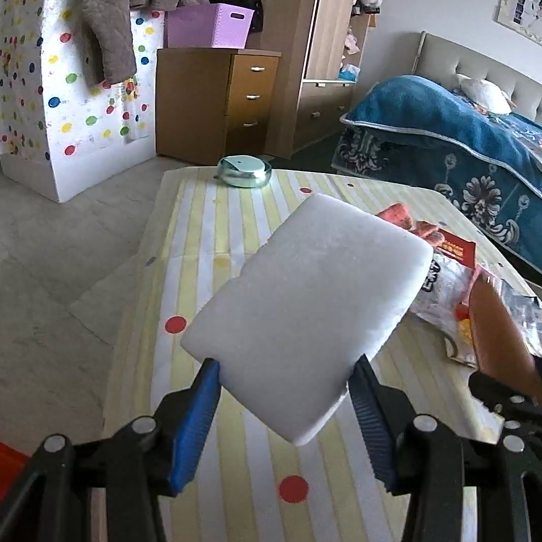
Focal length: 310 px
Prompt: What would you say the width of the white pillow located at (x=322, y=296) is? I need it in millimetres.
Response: 61

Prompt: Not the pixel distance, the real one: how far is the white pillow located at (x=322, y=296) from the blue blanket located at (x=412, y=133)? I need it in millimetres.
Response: 511

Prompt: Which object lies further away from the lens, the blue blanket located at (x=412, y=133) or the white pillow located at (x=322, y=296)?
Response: blue blanket

